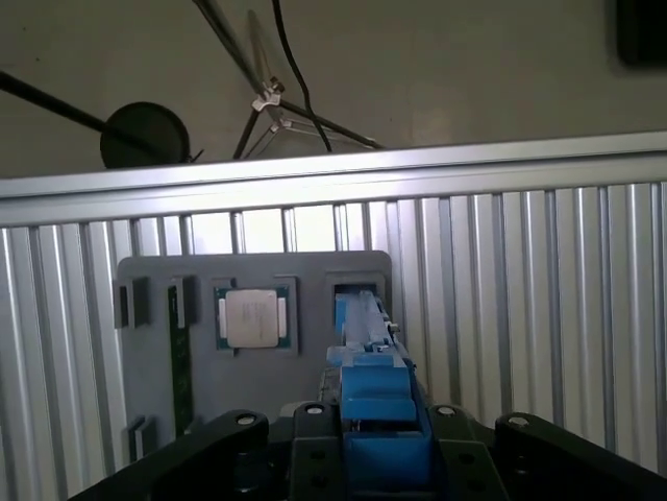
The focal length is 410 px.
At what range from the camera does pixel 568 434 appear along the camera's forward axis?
94 mm

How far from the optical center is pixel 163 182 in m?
0.309

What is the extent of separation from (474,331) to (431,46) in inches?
39.90

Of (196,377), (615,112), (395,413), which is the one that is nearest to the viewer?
(395,413)

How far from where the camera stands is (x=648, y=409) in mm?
315

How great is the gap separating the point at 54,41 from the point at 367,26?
856 millimetres

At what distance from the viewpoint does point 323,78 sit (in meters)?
1.104

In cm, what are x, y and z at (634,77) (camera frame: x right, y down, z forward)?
(81.2, -47.6, 109.8)

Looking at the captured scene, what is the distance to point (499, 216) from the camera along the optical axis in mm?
311

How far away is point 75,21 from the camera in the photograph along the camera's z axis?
1.103 meters

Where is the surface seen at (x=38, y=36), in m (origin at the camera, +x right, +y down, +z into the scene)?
(-0.814, -0.592, 1.107)

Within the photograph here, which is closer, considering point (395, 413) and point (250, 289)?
point (395, 413)

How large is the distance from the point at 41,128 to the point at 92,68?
224mm

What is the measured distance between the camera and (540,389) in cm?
31.5

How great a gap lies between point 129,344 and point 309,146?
0.834 meters

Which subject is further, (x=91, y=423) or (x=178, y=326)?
(x=91, y=423)

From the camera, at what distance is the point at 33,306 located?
0.316 m

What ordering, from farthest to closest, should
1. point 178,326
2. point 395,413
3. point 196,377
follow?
point 196,377 > point 178,326 > point 395,413

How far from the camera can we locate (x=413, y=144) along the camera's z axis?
3.653 feet

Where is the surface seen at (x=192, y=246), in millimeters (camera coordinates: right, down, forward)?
(-111, -5, 314)

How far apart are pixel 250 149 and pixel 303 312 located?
31.58 inches

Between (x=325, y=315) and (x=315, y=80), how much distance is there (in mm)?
951

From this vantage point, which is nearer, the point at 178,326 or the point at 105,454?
the point at 178,326
